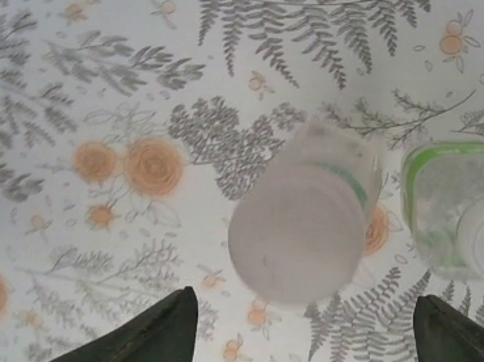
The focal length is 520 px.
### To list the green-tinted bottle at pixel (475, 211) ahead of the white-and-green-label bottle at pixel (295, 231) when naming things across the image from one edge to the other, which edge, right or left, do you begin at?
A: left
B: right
B

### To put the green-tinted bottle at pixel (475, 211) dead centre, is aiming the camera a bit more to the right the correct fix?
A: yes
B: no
A

